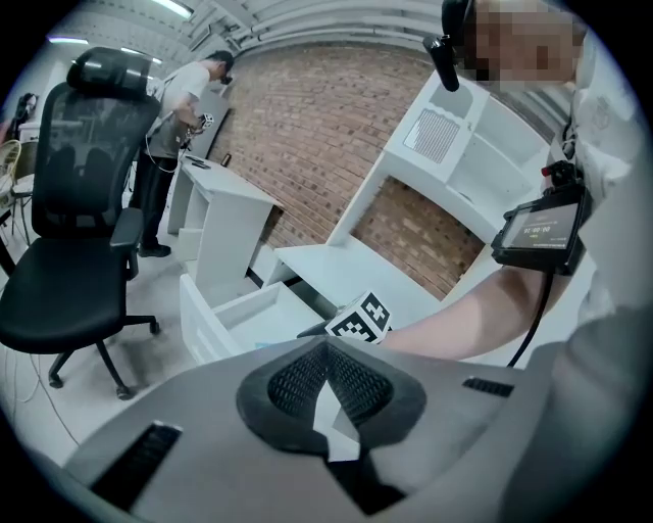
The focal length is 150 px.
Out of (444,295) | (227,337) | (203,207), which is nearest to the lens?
(227,337)

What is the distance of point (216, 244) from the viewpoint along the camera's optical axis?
0.858 meters

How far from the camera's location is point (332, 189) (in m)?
1.008

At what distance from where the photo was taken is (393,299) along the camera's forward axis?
1.937 ft

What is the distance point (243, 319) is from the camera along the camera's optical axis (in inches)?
15.48

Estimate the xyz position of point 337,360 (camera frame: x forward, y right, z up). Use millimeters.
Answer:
(93, 9, -68)

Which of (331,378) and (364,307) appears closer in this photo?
(331,378)

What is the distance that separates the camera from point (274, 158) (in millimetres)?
1151

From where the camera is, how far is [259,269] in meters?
1.317

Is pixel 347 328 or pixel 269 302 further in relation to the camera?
pixel 269 302

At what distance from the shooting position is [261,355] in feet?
0.250

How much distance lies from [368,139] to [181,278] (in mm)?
1192

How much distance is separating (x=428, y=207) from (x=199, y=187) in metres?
1.355

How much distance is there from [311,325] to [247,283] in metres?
1.036

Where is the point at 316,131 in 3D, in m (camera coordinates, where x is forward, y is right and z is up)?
(0.981, -0.059, 0.987)

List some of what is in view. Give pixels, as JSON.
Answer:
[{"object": "black mesh-backed office chair", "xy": [77, 164]}, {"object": "bare brick wall", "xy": [305, 111]}]

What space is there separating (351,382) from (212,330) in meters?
0.201

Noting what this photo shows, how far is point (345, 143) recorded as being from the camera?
3.019ft
